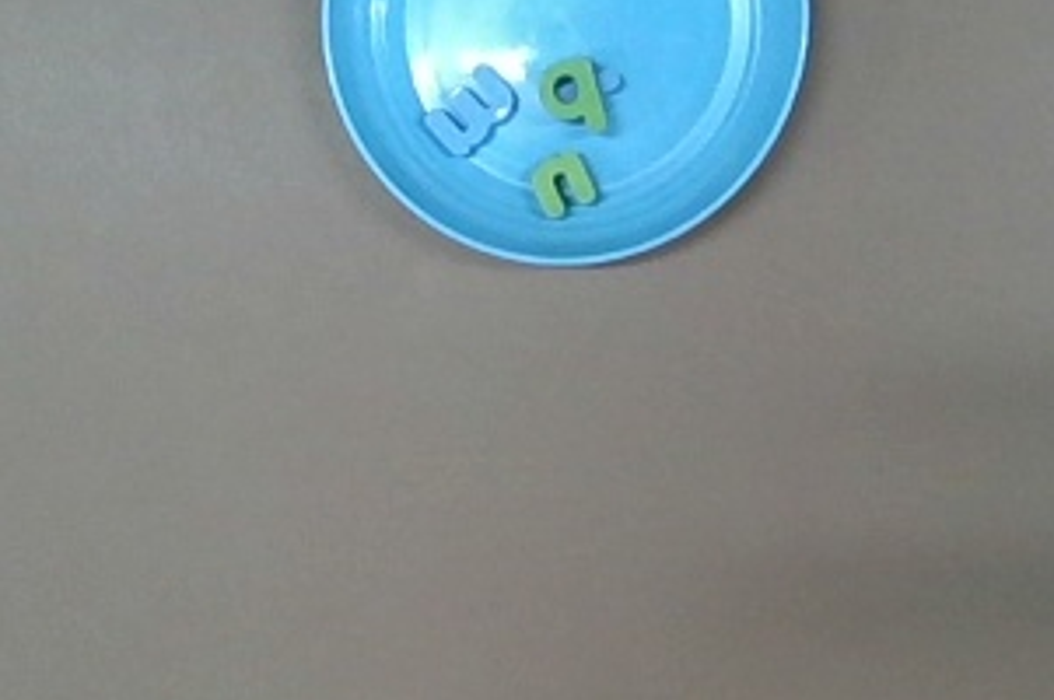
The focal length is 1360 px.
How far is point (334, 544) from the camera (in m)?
0.619
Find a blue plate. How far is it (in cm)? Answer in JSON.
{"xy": [565, 5], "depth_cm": 57.0}
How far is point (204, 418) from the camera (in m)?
0.613
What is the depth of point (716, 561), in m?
0.610
